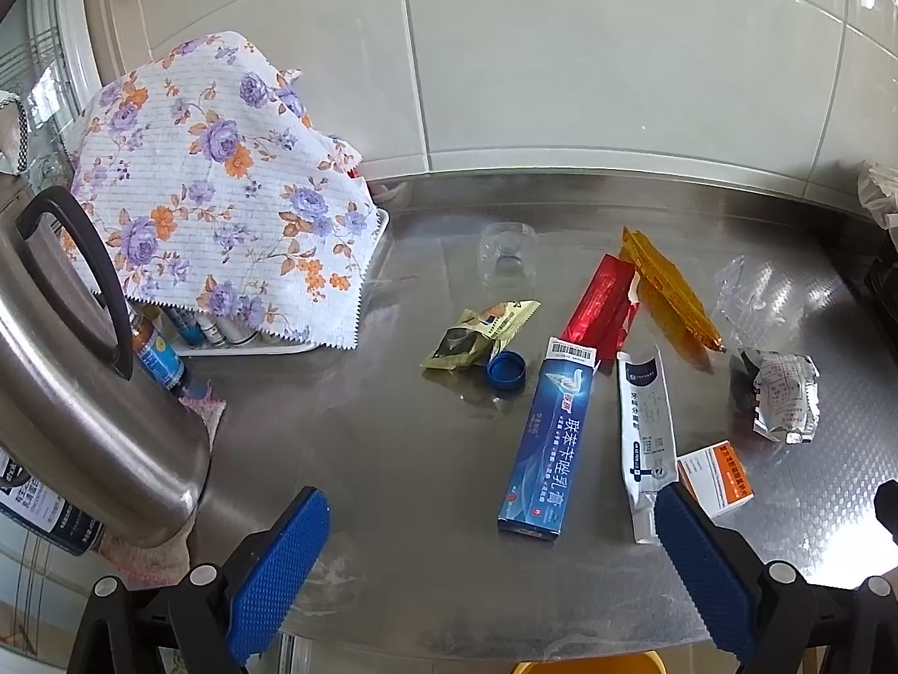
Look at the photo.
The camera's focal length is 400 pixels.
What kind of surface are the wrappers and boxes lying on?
They are on a shiny metal counter.

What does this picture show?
A gripper's two blue-padded fingers reach over a metal counter scattered with wrappers, small boxes, a tube and a blue cap, with a large metal jug at the left.

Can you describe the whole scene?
Several small items, including a blue box with Chinese writing, a white tube, an orange and white box and some crumpled wrappers, lie on a shiny metal surface. On the left are a large metal jug with a black handle and a floral cloth draped over a tray of bottles. Pale tiles line the wall behind, and two gripper fingers with blue pads are at the bottom.

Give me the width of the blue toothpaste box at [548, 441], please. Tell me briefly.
It measures about 3.9cm.

